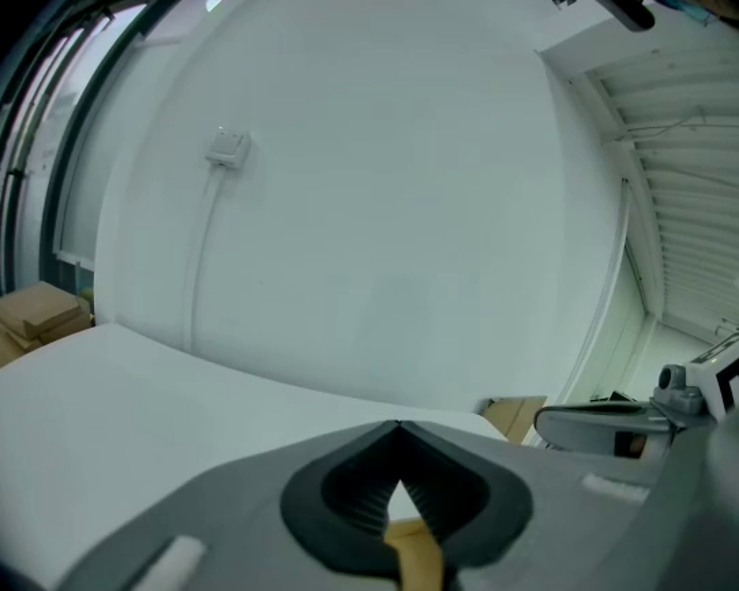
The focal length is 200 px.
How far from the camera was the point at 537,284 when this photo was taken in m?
0.645

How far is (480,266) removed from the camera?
57.5 cm

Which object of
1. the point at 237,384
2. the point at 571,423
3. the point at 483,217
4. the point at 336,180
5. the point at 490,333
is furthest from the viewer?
the point at 490,333

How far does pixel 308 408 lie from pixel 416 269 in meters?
0.424

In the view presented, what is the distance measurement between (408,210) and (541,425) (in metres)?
0.505

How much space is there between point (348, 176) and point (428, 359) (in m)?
0.548

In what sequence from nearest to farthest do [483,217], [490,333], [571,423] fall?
[571,423] → [483,217] → [490,333]

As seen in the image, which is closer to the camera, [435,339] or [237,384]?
[237,384]

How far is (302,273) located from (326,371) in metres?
0.266

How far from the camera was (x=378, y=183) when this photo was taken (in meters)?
0.474

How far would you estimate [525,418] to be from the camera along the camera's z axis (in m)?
0.785

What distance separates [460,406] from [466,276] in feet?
1.622

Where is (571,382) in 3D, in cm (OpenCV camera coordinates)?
(126.1, 52.0, 85.5)

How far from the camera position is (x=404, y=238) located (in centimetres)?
51.3

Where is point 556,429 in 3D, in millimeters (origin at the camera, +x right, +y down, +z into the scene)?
(139, 98, 97)

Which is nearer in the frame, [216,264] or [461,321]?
[216,264]

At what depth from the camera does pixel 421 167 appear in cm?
48.4

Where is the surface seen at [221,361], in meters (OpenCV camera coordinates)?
(-0.391, 0.160, 0.469)

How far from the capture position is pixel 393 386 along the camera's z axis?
585mm

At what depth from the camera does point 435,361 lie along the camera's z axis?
602 millimetres

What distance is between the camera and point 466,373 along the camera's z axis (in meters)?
0.640

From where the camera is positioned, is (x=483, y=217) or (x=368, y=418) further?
(x=483, y=217)

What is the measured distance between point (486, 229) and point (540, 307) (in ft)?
1.443
